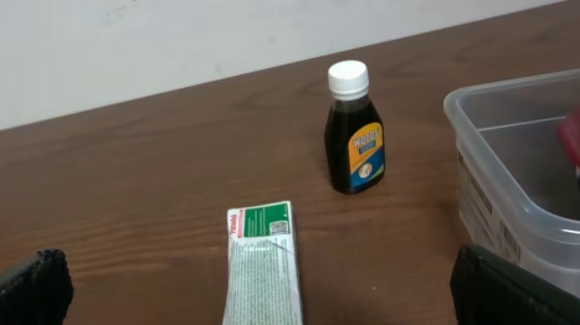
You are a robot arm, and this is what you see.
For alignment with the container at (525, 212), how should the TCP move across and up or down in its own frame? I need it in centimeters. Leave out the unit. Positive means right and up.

(12.2, -4.0)

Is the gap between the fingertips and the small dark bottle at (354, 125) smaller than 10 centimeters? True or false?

False.

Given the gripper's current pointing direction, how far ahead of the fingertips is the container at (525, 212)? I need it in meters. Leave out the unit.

0.071

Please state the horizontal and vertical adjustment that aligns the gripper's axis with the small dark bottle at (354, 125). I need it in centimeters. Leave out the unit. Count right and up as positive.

(8.1, -6.7)

